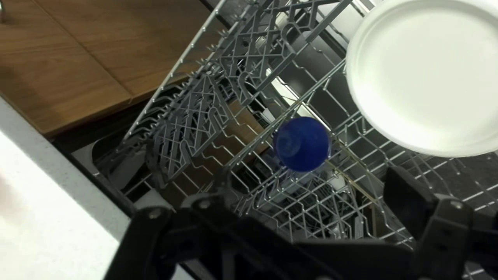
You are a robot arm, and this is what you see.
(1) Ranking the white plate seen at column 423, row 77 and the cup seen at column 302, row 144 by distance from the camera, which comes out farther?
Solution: cup
